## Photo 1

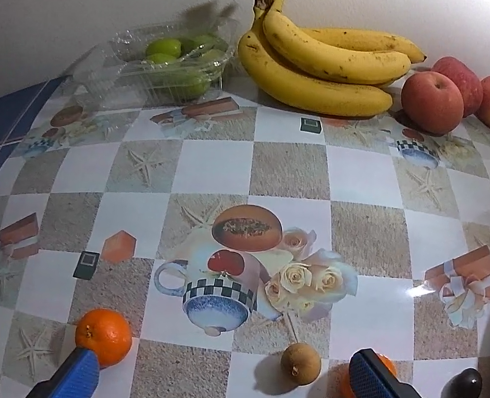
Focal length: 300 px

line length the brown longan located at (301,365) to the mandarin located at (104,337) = 5 in
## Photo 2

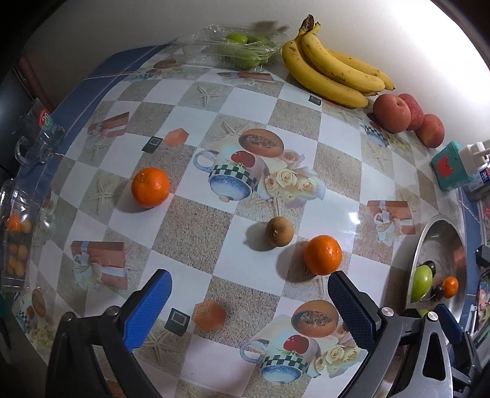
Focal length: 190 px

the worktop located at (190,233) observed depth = 7 in
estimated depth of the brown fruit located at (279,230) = 6 in
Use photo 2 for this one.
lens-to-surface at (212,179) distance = 8 in
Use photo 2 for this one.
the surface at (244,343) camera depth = 6 in
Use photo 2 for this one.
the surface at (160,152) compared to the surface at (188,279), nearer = the surface at (188,279)
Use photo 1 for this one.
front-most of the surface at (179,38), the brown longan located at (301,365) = the brown longan located at (301,365)
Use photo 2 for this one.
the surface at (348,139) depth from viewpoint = 9 in
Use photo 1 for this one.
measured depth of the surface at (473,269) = 8 in
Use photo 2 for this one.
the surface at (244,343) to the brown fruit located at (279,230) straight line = 4 in
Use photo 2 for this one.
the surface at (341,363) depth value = 6 in
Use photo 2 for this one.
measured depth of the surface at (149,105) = 9 in
